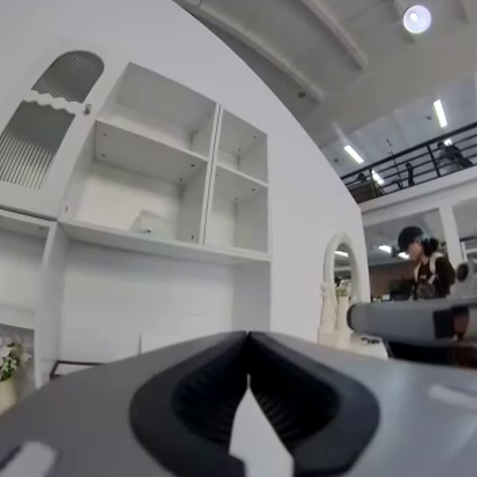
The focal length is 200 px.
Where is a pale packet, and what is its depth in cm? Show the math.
Location: (146, 223)
Edge pixels: (136, 220), (171, 229)
Size in the image = sqrt((171 - 136)^2 + (229 - 220)^2) = 36 px
Real size: about 11.1 cm
Depth = focal length * real size / size in the image = 200 * 11.1 / 36 = 61.7 cm
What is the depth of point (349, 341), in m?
1.191
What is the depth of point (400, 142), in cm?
452.7
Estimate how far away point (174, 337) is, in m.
0.718
